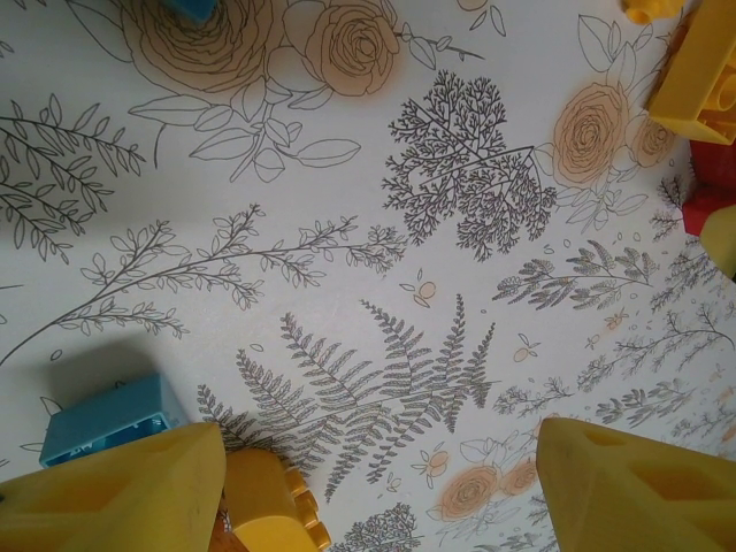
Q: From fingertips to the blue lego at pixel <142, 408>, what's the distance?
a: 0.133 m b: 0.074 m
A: b
